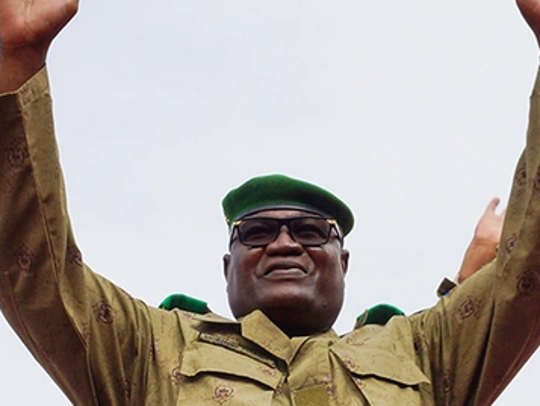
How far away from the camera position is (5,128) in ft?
13.0

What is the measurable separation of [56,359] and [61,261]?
235 millimetres

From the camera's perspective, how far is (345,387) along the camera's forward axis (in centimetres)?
417

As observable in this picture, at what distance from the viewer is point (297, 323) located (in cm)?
442

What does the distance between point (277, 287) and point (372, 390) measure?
1.37 ft

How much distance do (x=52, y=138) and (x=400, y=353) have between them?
1.01 m

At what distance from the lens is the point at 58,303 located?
4.03 metres

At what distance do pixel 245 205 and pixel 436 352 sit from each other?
2.05 feet

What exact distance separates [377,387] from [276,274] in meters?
0.44

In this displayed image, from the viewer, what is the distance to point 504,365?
165 inches

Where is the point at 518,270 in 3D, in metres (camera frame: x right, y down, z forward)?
(0.59, 0.16, 4.11)

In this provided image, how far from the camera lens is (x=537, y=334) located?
4.16 m

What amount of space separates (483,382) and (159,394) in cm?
78

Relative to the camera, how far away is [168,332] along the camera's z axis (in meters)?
4.33

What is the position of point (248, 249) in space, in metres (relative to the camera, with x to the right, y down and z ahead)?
(-0.05, 0.12, 4.46)

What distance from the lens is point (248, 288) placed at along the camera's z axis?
443 centimetres

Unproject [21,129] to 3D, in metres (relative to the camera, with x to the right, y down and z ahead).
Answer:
(-0.56, -0.16, 3.97)

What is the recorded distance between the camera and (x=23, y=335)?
4.10m
